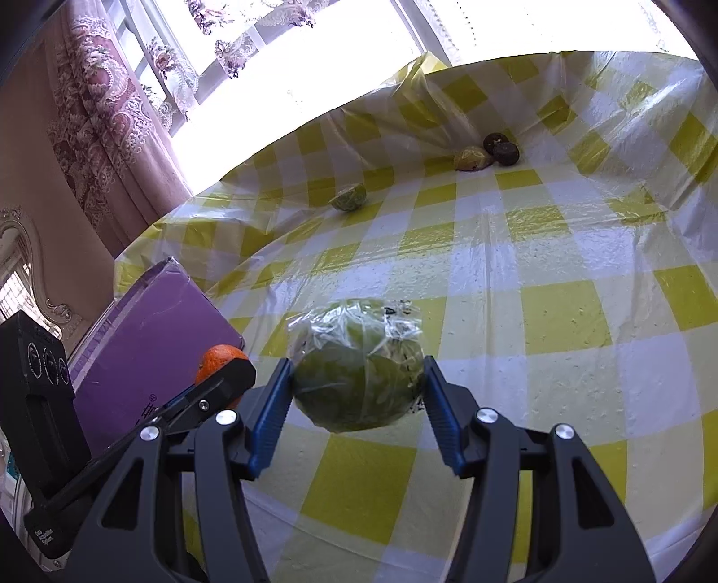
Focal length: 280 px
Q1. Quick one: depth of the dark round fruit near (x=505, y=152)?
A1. Around 12.3 inches

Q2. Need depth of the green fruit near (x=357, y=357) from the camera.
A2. Around 3.7 inches

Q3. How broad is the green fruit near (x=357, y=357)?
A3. Around 2.0 inches

